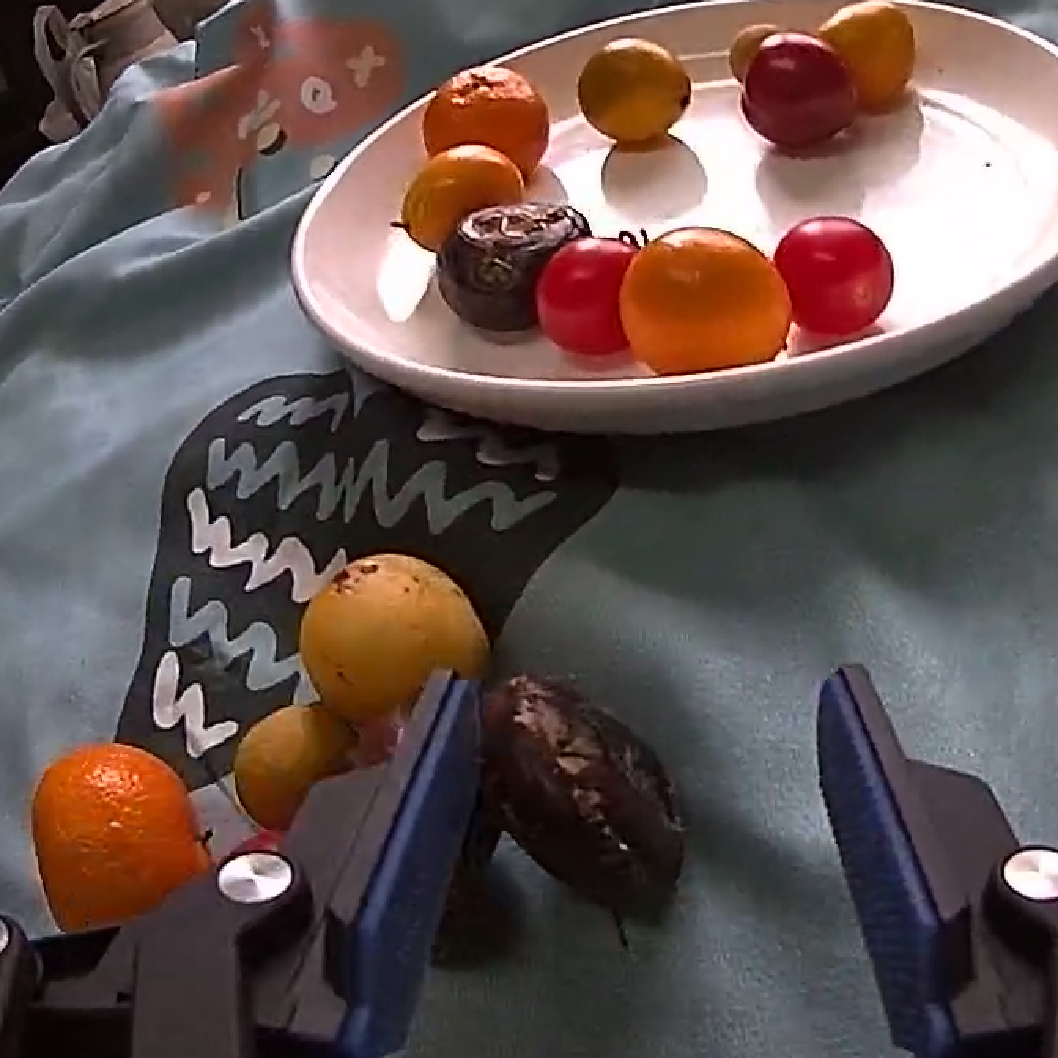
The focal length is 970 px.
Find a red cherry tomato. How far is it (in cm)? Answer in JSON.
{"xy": [578, 290], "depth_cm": 23.7}
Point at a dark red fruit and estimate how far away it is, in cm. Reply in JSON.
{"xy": [797, 99], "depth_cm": 30.1}
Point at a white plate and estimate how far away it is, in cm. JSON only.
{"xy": [989, 177], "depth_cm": 28.2}
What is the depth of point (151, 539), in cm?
25.0
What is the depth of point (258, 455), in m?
0.256
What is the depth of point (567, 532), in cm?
20.1
